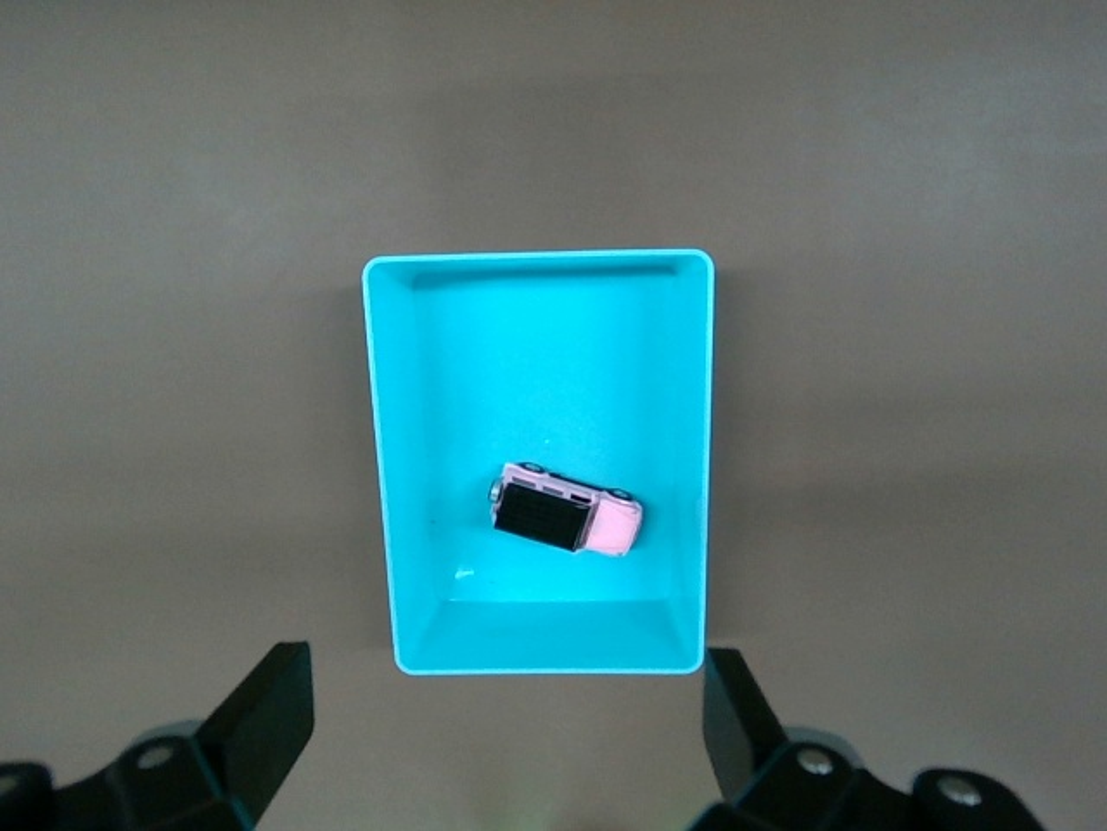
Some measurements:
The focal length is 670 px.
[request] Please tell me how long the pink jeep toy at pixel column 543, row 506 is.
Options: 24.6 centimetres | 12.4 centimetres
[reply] 12.4 centimetres
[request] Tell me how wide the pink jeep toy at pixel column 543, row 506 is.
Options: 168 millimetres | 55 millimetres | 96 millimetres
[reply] 55 millimetres
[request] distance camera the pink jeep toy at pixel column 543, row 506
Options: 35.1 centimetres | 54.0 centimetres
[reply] 54.0 centimetres
